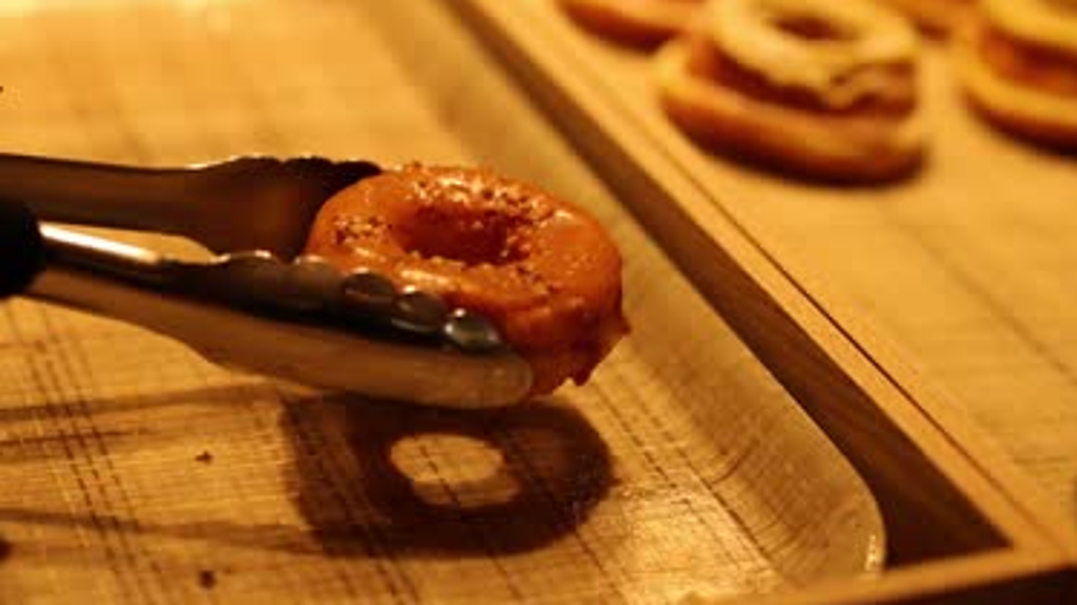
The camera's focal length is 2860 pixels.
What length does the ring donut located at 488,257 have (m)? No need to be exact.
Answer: 0.08
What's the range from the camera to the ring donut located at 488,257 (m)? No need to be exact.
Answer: 0.77
